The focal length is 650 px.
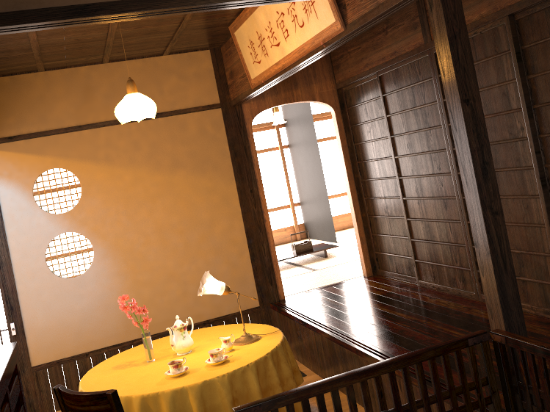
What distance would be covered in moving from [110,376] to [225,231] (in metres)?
2.49

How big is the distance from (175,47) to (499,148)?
3.14m

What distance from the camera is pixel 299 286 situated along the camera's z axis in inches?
282

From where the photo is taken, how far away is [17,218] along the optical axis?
5.89 m

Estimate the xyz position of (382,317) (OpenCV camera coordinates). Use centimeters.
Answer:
(85, 88, 521)

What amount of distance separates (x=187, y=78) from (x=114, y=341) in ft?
8.44

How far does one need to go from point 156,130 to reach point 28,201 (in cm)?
132

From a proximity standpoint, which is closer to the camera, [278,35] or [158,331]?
[278,35]

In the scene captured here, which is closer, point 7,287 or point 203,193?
point 7,287

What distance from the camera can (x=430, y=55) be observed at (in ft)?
16.3

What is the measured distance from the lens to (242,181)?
6483 mm

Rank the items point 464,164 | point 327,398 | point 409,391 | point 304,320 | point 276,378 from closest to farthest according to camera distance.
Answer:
point 409,391
point 464,164
point 276,378
point 327,398
point 304,320

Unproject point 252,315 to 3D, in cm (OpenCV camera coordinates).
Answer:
(-22, 107, 652)

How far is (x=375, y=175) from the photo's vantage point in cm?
650

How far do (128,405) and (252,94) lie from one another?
2.98m

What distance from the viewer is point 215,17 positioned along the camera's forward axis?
515 cm

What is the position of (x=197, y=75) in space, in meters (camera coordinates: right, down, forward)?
(-0.76, -1.29, 6.35)

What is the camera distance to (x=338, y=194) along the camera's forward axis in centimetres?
1134

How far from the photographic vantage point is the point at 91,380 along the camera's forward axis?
414 cm

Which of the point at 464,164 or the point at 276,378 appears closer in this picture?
the point at 464,164

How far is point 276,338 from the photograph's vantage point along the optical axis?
13.9ft

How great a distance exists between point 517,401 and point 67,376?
4.45 m

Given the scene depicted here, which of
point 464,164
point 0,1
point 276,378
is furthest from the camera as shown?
point 276,378
